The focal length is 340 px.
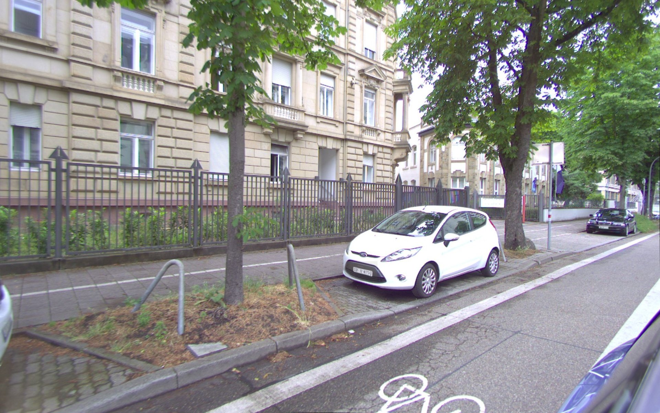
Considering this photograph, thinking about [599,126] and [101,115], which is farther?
[599,126]

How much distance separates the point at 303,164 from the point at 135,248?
9943mm

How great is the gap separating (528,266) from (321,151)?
13.9 metres

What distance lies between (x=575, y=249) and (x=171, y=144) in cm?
1483

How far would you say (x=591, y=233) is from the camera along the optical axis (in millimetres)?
17392

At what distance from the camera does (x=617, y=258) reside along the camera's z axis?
31.8ft

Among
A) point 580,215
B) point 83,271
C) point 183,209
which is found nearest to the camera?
point 83,271

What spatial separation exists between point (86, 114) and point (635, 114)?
97.5 feet

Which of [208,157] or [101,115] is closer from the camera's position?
[101,115]

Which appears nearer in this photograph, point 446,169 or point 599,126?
point 599,126

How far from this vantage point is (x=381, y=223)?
7.09 m

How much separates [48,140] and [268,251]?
816cm

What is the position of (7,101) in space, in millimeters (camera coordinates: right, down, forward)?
(-9515, -2923, 10212)

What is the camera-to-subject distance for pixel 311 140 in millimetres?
17723

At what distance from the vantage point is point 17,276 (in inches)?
230

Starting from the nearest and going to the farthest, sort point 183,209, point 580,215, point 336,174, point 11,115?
point 183,209
point 11,115
point 336,174
point 580,215

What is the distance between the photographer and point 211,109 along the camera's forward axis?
4.25 meters

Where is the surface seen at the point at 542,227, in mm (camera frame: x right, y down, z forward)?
(12374, 1382, 19482)

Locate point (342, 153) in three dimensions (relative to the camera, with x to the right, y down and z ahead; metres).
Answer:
(0.95, -2.67, 19.18)

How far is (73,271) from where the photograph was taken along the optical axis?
619 centimetres

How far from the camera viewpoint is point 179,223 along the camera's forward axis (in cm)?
819

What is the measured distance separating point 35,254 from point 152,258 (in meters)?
2.20

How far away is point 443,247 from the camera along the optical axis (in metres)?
5.94
